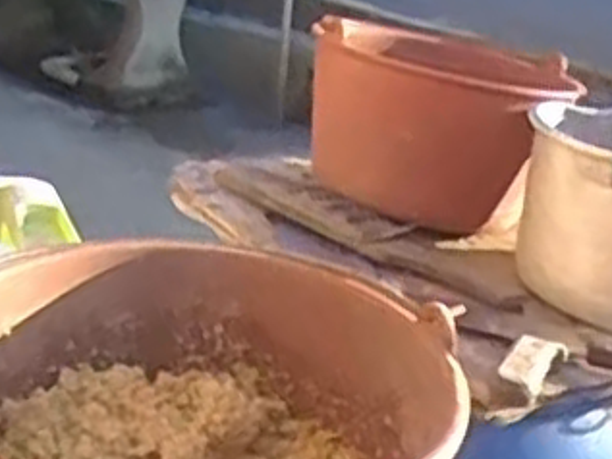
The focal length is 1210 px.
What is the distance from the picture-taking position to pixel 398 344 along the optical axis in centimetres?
74.6

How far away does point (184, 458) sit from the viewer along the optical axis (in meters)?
0.730

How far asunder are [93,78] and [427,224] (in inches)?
75.08

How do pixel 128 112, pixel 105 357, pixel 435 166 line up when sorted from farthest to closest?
pixel 128 112 → pixel 435 166 → pixel 105 357

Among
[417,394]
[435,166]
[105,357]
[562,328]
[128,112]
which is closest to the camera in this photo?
[417,394]

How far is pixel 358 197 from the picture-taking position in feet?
3.716

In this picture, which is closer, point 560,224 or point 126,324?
point 126,324

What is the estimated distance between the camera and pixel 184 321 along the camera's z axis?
0.810 m

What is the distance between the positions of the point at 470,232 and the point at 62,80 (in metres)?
1.929

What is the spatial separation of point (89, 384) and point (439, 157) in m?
0.458

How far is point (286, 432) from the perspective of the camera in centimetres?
78.6

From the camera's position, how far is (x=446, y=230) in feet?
3.775

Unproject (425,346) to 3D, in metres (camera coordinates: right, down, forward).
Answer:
(0.070, 0.069, 0.720)

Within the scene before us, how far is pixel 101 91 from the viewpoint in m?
2.897

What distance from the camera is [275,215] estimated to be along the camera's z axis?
3.719 feet

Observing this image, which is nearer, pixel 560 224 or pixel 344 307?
pixel 344 307

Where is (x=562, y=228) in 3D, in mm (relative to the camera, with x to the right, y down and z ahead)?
(215, -1, 1027)

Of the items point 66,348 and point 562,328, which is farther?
point 562,328

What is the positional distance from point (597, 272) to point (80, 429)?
0.455 m

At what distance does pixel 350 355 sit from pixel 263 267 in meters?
0.083

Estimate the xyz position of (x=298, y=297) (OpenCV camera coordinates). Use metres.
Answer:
(-0.005, 0.045, 0.805)

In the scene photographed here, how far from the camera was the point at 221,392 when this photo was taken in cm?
77.0

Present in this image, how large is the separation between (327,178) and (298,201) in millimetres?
35
